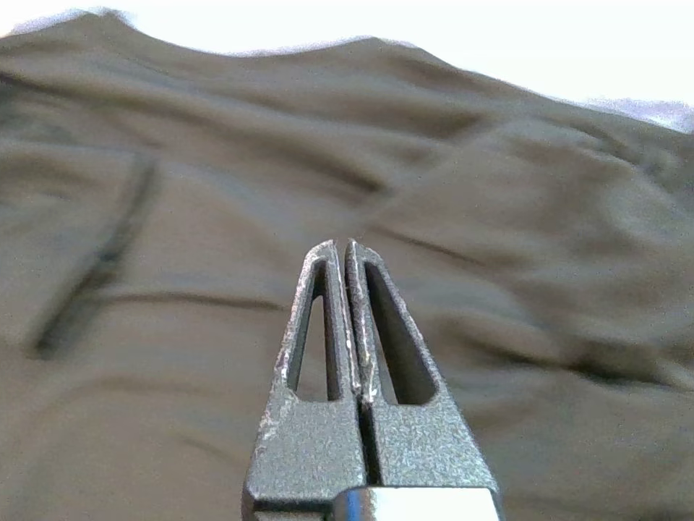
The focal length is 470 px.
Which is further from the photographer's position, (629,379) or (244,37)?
(244,37)

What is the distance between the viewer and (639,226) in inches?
7.46

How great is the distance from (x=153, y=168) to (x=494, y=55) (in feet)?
0.658

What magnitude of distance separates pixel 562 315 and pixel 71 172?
0.899 ft

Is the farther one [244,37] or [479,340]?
[244,37]

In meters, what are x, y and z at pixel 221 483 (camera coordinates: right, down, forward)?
(-0.057, 0.100, 0.202)

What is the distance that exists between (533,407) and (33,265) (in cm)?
26.1

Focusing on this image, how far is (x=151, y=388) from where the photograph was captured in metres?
0.222

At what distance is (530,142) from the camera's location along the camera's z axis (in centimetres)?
21.7

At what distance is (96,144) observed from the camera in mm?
275

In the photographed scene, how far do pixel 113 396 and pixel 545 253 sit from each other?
0.214 meters

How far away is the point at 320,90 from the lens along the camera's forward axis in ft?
0.852

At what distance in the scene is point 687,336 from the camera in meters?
0.179

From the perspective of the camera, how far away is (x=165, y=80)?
287 millimetres

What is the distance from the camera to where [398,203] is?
22.4cm

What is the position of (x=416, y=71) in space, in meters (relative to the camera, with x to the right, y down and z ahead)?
(0.037, -0.101, 0.253)

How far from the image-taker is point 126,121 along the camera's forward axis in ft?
0.905

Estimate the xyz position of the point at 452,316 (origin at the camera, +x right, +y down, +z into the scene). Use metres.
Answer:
(0.044, 0.024, 0.200)

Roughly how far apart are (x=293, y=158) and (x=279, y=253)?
0.055m

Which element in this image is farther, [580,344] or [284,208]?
[284,208]

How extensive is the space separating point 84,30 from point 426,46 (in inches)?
9.32
